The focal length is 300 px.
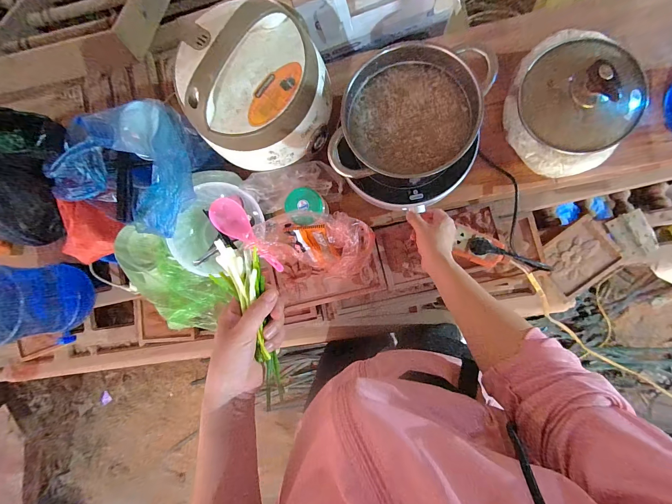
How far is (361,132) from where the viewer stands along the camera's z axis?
0.513 metres

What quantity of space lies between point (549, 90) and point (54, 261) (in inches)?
50.54

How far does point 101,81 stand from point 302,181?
0.939 meters

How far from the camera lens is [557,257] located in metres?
0.695

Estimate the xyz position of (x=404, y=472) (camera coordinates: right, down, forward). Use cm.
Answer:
(4.8, 15.6, 21.1)

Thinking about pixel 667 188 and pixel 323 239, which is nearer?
pixel 323 239

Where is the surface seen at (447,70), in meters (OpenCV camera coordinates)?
(0.184, -0.300, 0.492)

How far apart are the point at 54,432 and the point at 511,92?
2.331 m

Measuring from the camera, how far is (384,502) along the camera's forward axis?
208mm

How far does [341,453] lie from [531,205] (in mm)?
612

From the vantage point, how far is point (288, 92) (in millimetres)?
441

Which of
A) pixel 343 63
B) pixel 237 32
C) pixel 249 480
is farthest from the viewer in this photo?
pixel 343 63

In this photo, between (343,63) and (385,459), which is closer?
(385,459)

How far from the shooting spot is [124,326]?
985 mm

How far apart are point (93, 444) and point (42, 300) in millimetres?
1451

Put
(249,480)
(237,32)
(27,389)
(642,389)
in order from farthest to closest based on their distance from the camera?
(27,389)
(642,389)
(237,32)
(249,480)

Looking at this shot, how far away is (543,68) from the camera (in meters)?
0.525

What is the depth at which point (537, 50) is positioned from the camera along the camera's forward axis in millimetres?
562

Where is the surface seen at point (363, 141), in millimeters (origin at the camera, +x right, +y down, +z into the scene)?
(47, -190, 513)

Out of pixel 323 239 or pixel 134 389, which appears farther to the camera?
pixel 134 389

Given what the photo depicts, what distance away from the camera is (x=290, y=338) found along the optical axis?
136.6cm

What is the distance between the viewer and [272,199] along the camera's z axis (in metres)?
0.592

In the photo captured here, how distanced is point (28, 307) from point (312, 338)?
94.7 cm
